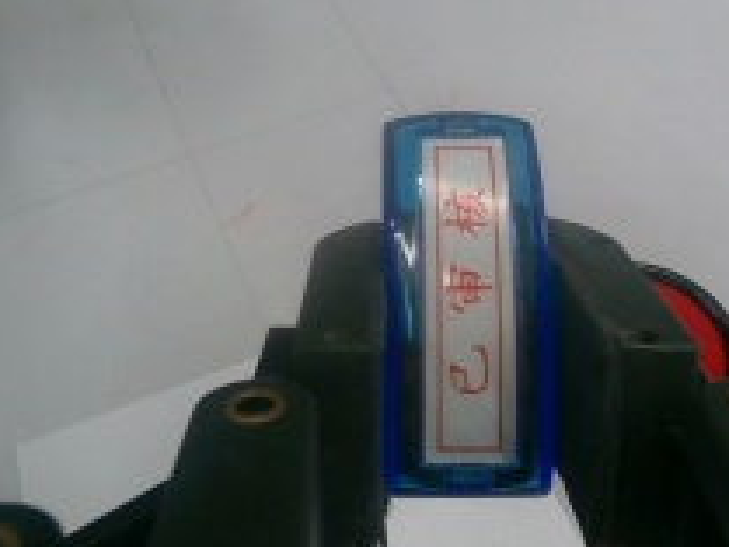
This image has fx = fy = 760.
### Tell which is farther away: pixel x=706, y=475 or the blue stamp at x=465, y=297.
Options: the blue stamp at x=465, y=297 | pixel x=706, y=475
the blue stamp at x=465, y=297

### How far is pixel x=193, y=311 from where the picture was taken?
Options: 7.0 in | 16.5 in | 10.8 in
10.8 in

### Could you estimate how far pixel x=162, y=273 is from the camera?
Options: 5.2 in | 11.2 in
11.2 in

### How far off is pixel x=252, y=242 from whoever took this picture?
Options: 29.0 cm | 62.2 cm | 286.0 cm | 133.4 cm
29.0 cm

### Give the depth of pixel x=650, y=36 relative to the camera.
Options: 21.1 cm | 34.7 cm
34.7 cm

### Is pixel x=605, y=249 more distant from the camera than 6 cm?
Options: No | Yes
Yes

